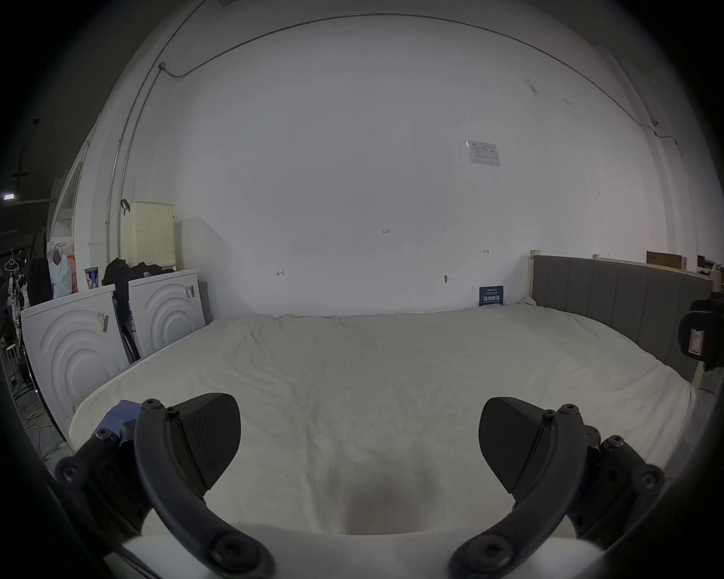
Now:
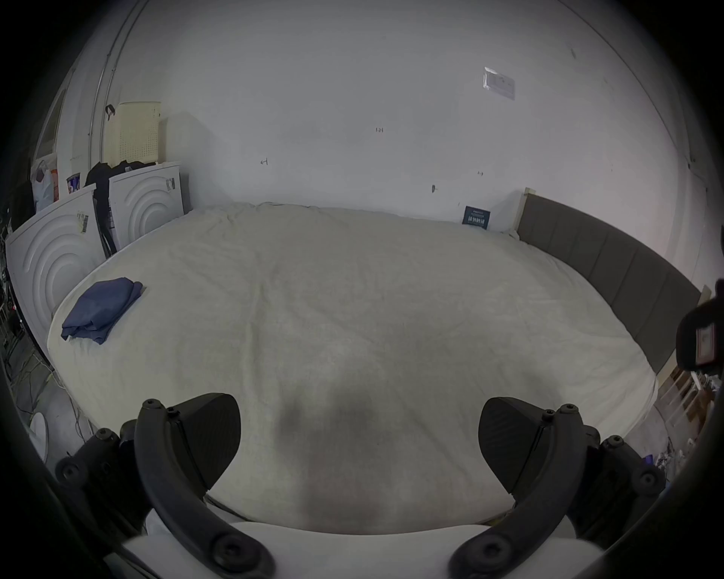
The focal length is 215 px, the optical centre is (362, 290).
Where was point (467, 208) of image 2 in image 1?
[481, 289]
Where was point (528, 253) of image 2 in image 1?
[548, 319]
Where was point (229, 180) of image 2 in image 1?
[247, 290]
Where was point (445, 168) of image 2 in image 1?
[453, 255]
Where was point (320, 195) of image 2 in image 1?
[338, 303]
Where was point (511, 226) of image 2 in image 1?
[526, 294]
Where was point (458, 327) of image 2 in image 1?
hidden
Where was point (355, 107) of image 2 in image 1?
[359, 211]
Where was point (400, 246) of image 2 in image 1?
[429, 357]
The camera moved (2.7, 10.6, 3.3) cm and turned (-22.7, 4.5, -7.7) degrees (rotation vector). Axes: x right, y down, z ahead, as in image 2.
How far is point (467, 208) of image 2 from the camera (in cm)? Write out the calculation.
In image 1: (481, 289)
Lens distortion: too large to triangulate
Depth ≈ 112.3 cm
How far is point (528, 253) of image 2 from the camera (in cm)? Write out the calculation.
In image 1: (548, 319)
Lens distortion: too large to triangulate
Depth ≈ 79.7 cm
